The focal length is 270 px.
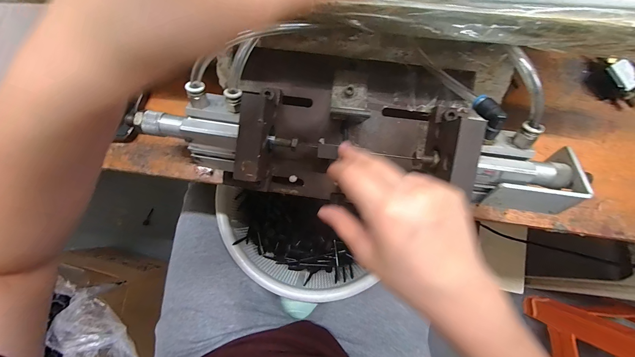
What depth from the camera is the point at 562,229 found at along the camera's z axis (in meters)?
0.31

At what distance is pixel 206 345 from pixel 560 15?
516 mm

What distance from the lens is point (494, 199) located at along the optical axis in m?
0.24

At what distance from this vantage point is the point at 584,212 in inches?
12.16

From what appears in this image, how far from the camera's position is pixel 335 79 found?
10.76 inches

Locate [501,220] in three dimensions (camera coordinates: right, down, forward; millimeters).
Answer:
(209, 48, 305)

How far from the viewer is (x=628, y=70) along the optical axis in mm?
311

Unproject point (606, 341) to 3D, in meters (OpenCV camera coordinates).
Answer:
(0.767, 0.431, 0.715)

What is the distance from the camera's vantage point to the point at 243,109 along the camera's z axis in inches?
8.50

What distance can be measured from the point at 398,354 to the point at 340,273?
0.15 metres

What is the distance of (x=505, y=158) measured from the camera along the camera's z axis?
22.5 cm

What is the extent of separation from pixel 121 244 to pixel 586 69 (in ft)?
4.24

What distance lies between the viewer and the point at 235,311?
41.4cm

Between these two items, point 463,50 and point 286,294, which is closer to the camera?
point 463,50

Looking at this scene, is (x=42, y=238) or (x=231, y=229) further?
(x=231, y=229)

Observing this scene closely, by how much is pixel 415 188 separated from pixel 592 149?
0.30 m

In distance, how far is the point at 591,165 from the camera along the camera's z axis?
312 mm

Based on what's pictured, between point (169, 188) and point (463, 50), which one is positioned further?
point (169, 188)

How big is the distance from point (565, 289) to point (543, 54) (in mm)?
872

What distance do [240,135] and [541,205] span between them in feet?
0.89

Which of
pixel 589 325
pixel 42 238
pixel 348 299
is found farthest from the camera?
pixel 589 325

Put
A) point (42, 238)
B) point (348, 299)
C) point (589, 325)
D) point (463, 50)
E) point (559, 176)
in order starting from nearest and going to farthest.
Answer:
point (42, 238) < point (559, 176) < point (463, 50) < point (348, 299) < point (589, 325)

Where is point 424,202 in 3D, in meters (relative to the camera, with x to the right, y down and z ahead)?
(0.065, 0.015, 0.164)
